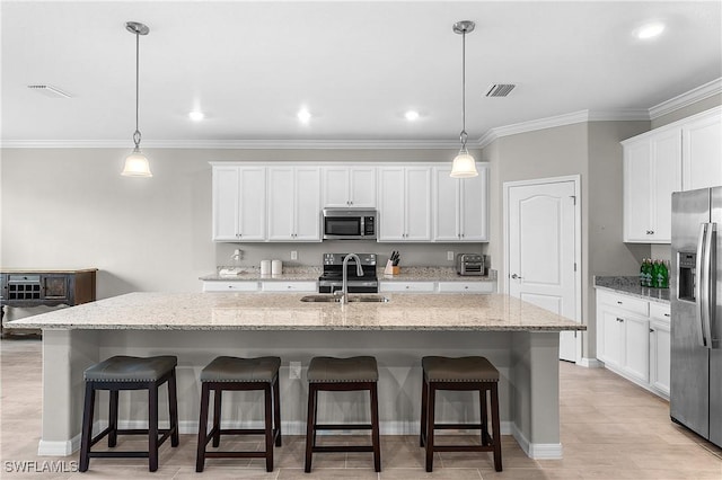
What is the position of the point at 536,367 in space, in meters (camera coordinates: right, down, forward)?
(1.03, 0.75, 2.60)

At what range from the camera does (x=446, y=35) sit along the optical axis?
2.85m

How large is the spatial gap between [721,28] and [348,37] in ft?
7.68

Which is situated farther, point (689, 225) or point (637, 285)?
point (637, 285)

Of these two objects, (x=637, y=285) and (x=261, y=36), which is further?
(x=637, y=285)

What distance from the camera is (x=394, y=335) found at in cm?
288

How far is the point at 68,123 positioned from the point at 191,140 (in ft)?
4.33

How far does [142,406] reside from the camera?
2936mm

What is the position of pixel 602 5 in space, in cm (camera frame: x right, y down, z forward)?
(137, -133, 250)

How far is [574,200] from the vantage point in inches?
181

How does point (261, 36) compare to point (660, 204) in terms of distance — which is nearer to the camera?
point (261, 36)

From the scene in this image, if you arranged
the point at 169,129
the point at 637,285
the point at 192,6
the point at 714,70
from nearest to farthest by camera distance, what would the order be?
the point at 192,6
the point at 714,70
the point at 637,285
the point at 169,129

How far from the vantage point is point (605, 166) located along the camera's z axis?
14.8 feet

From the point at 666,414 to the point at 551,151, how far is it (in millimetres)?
2696

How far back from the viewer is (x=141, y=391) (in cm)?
291

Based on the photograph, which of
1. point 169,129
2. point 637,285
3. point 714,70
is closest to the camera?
point 714,70

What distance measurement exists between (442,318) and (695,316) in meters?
1.70

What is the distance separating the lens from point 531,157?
4.90 m

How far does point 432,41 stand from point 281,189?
302 centimetres

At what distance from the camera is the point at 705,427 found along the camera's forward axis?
109 inches

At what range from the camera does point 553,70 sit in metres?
3.41

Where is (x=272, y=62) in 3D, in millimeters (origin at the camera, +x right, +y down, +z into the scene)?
(-656, -1316, 3271)

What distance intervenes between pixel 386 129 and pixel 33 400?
13.8 ft
